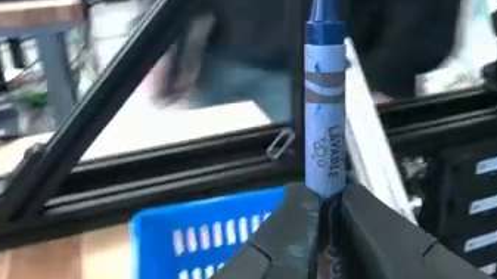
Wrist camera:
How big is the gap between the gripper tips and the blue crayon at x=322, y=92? roughly 2.9 cm
